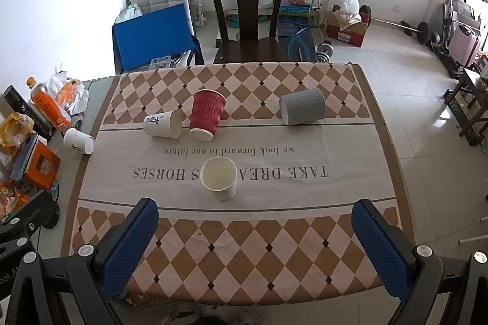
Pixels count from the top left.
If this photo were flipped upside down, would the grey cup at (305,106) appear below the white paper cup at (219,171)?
Yes
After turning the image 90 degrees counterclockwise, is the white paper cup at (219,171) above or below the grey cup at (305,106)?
Below
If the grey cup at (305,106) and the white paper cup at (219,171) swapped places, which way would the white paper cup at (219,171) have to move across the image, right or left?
Right
